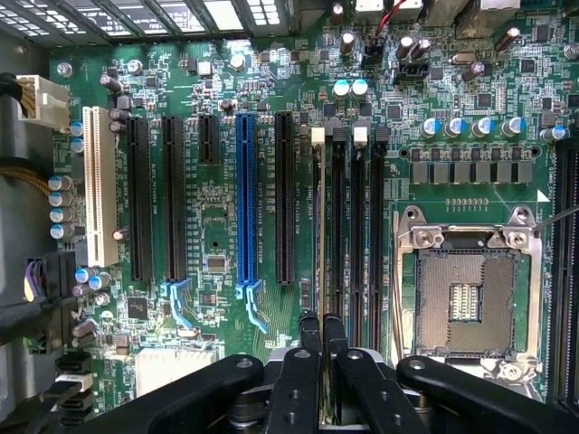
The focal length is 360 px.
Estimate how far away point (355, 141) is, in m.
0.171
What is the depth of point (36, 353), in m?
0.185
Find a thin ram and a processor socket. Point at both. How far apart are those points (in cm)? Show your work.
Thin ram: at (322, 227), depth: about 18.7 cm
Processor socket: at (469, 289), depth: about 18.7 cm
Offset in the image plane: about 8.5 cm
Depth offset = 18.7 - 18.7 = 0.0 cm
Distance = sqrt(offset in the image plane^2 + depth offset^2) = sqrt(8.5^2 + 0.0^2) = 8.5 cm
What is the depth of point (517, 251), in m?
0.184
